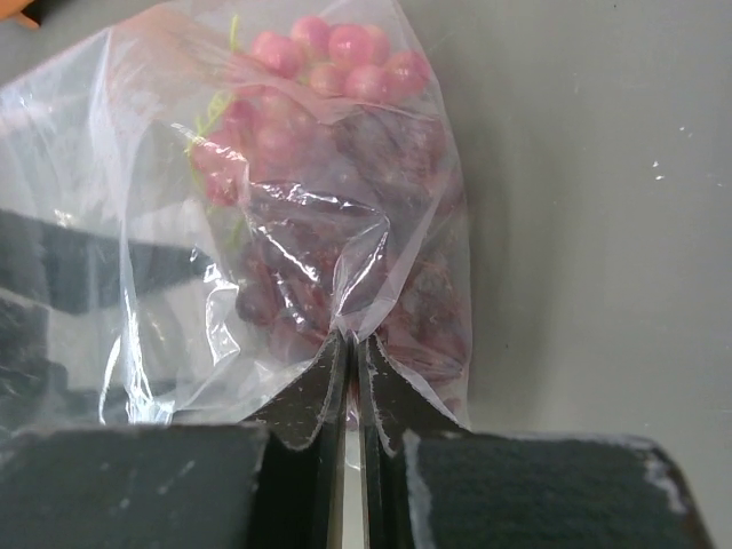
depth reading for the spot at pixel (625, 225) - 17 centimeters
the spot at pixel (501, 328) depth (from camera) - 19 centimeters
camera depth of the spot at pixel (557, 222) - 18 centimeters
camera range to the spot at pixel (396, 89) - 20 centimeters
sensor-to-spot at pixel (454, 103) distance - 21 centimeters
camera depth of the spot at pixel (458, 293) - 19 centimeters
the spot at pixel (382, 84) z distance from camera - 20 centimeters
